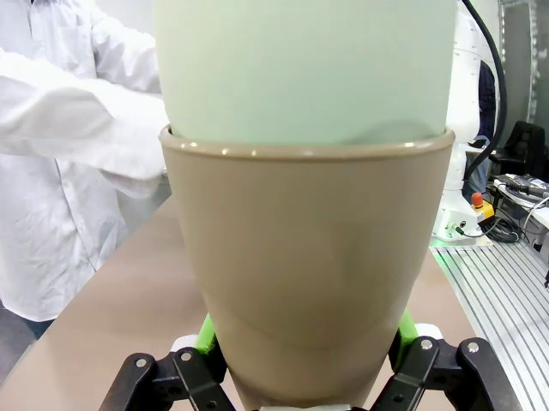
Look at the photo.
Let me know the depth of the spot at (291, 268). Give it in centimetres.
6.4 centimetres
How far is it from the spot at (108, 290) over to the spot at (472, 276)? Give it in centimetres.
79.2 centimetres
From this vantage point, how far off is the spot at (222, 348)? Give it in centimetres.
9.4 centimetres
